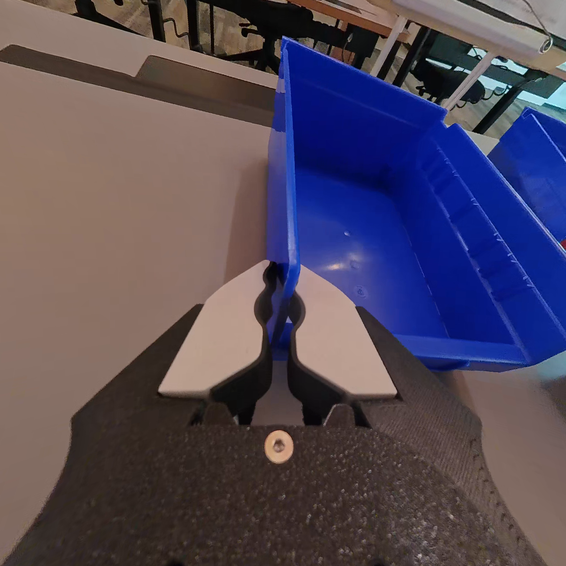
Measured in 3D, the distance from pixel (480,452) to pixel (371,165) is 0.363m.
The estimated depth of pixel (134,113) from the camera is 0.301m.
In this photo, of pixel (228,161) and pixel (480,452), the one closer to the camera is pixel (480,452).
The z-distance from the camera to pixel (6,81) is 0.273m.
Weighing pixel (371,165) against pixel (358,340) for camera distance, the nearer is pixel (358,340).
